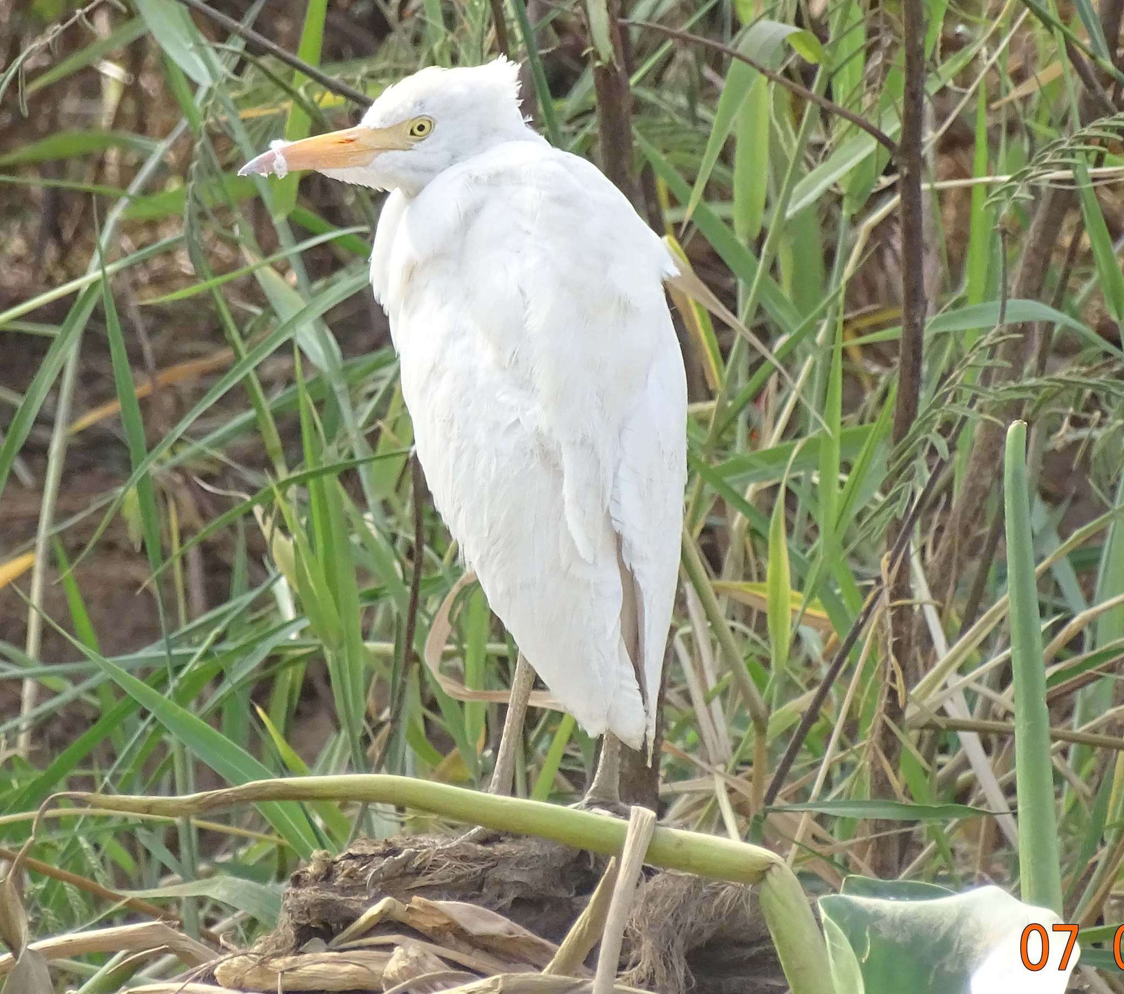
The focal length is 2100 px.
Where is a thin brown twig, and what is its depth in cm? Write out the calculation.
Pixel: (859, 623)
Endpoints: (764, 802), (973, 397)
Size in the image = √((973 - 764)² + (802 - 397)²) = 456 px
True size ≈ 20.0 cm
Distance = focal length · true size / size in the image = 2100 · 20.0 / 456 = 92.1 cm
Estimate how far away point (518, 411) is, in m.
0.898
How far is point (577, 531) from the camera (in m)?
0.879
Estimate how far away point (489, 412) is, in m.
0.902
